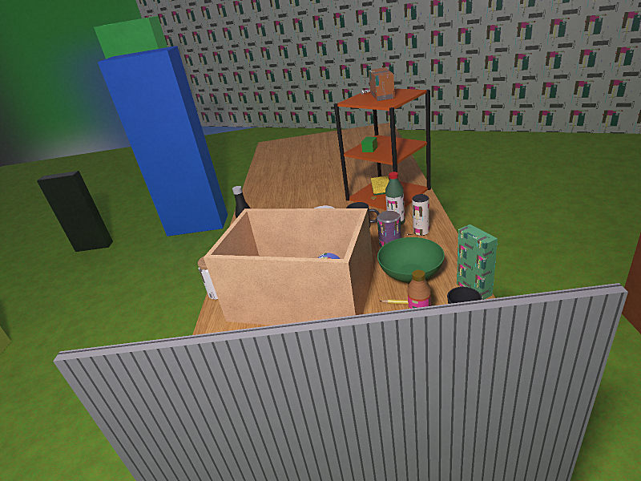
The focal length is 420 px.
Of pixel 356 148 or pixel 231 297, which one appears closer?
pixel 231 297

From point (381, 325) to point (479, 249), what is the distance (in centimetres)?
52.9

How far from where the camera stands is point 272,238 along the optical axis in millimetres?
1289

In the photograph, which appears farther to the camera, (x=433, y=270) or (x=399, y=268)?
(x=399, y=268)

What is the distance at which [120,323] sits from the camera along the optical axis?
7.878 ft

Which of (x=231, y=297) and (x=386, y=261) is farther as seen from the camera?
(x=386, y=261)

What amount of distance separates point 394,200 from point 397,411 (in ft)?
2.769

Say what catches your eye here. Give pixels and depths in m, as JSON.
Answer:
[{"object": "box", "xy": [476, 260], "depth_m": 1.054}, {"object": "bottle", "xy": [395, 196], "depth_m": 1.419}, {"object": "block", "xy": [369, 144], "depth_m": 1.560}, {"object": "bowl", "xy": [410, 258], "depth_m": 1.286}]

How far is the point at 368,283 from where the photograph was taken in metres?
1.187

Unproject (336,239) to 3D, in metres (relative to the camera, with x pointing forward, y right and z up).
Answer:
(1.227, 0.048, 0.004)

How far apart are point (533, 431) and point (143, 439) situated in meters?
0.697

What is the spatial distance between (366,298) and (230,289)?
0.375 metres

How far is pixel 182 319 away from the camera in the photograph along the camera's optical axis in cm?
235.0

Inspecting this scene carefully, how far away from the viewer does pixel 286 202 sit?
177.7 centimetres

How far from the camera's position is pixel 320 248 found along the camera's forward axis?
49.72 inches

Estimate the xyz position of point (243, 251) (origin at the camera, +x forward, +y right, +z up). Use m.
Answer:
(1.239, -0.230, -0.032)

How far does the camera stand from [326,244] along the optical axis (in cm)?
124.7

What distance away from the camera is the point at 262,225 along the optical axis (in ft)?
4.174
